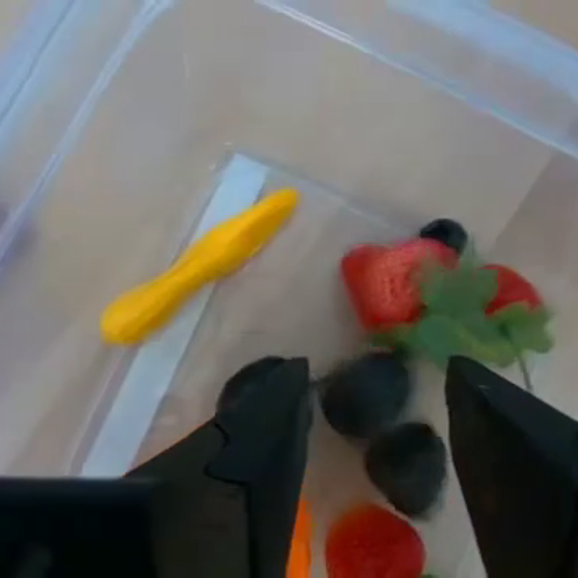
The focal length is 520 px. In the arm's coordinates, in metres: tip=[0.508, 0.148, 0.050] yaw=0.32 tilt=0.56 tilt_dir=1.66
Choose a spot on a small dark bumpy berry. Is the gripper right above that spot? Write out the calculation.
Small dark bumpy berry: pixel (405, 456)
Where the gripper would land: (346, 387)
Offset right in the picture ~ 0.015 m
Offset up in the picture ~ -0.018 m
Picture right, in the arm's axes = (cos(yaw), sin(yaw)) = (cos(0.32), sin(0.32)) = (0.949, 0.315)
Picture up, in the arm's axes = (-sin(yaw), cos(yaw)) = (-0.315, 0.949)
Move = offset right * picture right + offset up * picture up = 0.015 * (0.949, 0.315) + (-0.018) * (-0.315, 0.949) = (0.020, -0.012) m
New position = tip + move = (0.508, 0.148) + (0.020, -0.012) = (0.528, 0.136) m
Length of the move = sqrt(0.020**2 + (-0.012)**2) = 0.023 m
Lined up (within 0.02 m)? 0.023 >= 0.02, so no
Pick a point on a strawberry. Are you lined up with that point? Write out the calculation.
Strawberry: pixel (373, 543)
Where the gripper would land: (346, 387)
Offset right in the picture ~ 0.008 m
Offset up in the picture ~ -0.040 m
Picture right, in the arm's axes = (cos(yaw), sin(yaw)) = (cos(0.32), sin(0.32)) = (0.949, 0.315)
Picture up, in the arm's axes = (-sin(yaw), cos(yaw)) = (-0.315, 0.949)
Move = offset right * picture right + offset up * picture up = 0.008 * (0.949, 0.315) + (-0.040) * (-0.315, 0.949) = (0.020, -0.035) m
New position = tip + move = (0.508, 0.148) + (0.020, -0.035) = (0.528, 0.113) m
Length of the move = sqrt(0.020**2 + (-0.035)**2) = 0.040 m
Lined up (within 0.02 m)? 0.040 >= 0.02, so no
